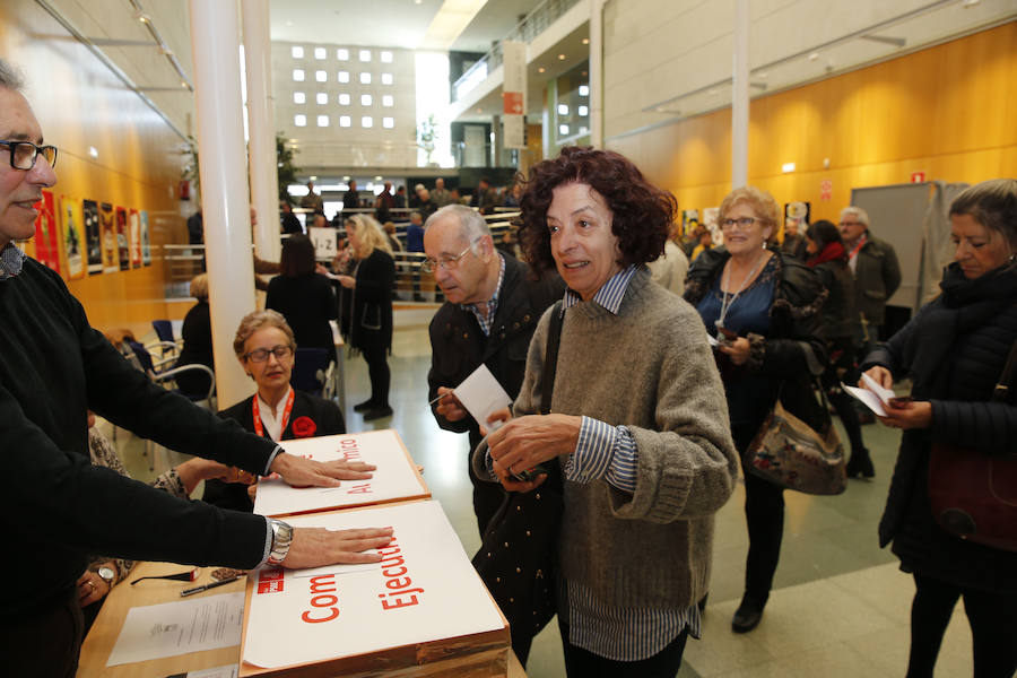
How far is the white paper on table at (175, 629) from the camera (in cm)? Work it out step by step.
Opposite edges: (117, 639), (242, 619)
Actual span across the line of sight ≈ 25.5 cm
Apparent span = √((242 - 117)² + (639 - 619)²) = 127 px
Focal length ≈ 610 px
Distance from the camera = focal length × actual span / apparent span = 610 × 25.5 / 127 = 122.5 cm
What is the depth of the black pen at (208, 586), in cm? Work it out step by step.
Opposite edges: (180, 595), (243, 575)
Actual span across the line of sight ≈ 15.0 cm
Apparent span = √((243 - 180)² + (595 - 575)²) = 66 px
Distance from the camera = focal length × actual span / apparent span = 610 × 15.0 / 66 = 138.6 cm
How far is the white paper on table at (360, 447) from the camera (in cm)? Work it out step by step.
Opposite edges: (254, 494), (420, 472)
Actual span across the line of sight ≈ 35.7 cm
Apparent span = √((420 - 254)² + (494 - 472)²) = 167 px
Distance from the camera = focal length × actual span / apparent span = 610 × 35.7 / 167 = 130.4 cm
